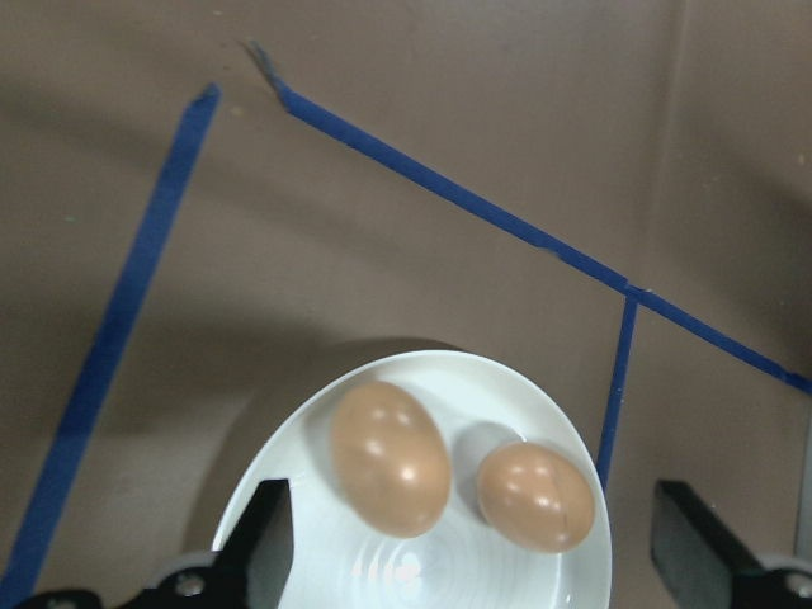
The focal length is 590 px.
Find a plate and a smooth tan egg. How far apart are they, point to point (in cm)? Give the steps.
Plate: pixel (484, 406), depth ≈ 26.8 cm
Smooth tan egg: pixel (537, 500), depth ≈ 24.6 cm
Difference across the image ≈ 4.1 cm
Depth difference = 26.8 − 24.6 = 2.2 cm
Straight-line distance = √(difference across the image² + depth difference²) = √(4.1² + 2.2²) = 4.7 cm
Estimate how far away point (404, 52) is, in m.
0.268
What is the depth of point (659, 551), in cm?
13.5
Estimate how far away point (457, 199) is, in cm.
27.6
